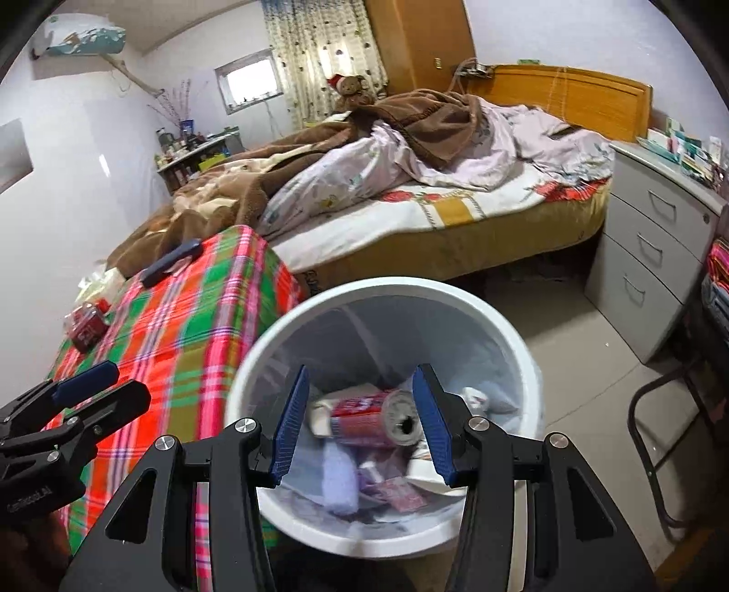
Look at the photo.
Tell me if pixel [237, 399] is nearer to the camera than 80mm.
Answer: no
Straight-line distance, the red drink can seen at [378, 417] to the white trash bin seen at [292, 319]? No need to be exact.
Answer: The red drink can seen at [378, 417] and the white trash bin seen at [292, 319] are 121mm apart.
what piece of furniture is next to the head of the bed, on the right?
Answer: a grey set of drawers is next to the head of the bed.
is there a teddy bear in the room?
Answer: yes, there's a brown teddy bear near the curtain.
The red drink can seen at [378, 417] — depth? No need to be exact.
Answer: Measured from the camera, the red drink can seen at [378, 417] is 198mm away.
Check whether the white trash bin seen at [292, 319] lies at a greater depth than the point seen at [403, 494].
Answer: yes
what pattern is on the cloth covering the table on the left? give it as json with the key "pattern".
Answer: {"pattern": "plaid"}
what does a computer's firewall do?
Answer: blocks unwanted network traffic
